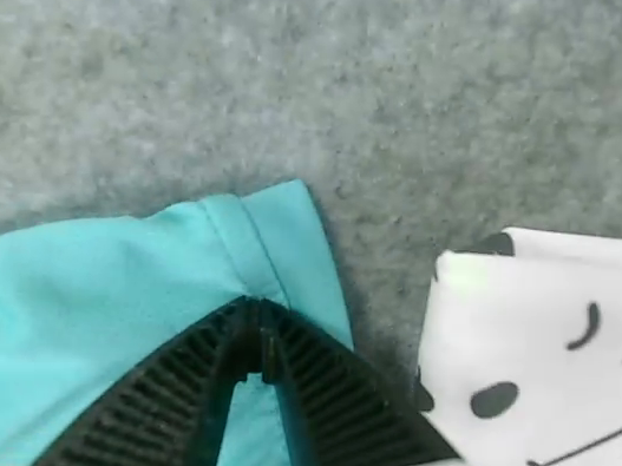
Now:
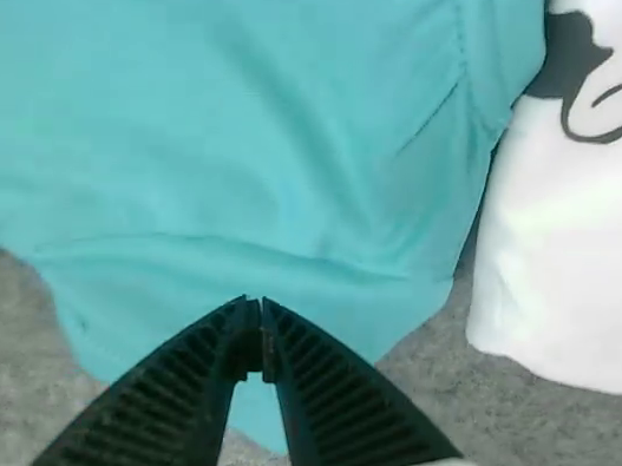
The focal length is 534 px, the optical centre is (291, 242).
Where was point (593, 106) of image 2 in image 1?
out of view
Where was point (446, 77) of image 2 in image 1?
out of view
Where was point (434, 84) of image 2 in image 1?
out of view
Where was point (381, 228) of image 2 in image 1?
out of view
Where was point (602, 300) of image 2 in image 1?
out of view
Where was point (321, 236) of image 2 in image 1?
out of view
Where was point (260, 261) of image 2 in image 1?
out of view
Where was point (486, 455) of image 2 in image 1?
out of view
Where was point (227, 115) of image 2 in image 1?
out of view
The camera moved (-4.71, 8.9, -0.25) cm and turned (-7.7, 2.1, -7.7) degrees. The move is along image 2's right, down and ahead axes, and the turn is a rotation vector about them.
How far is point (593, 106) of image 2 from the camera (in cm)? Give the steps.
In image 1: out of view, so can't triangulate
Depth ≈ 14.4 cm
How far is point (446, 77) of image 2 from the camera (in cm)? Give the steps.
In image 1: out of view, so can't triangulate
Depth ≈ 15.3 cm
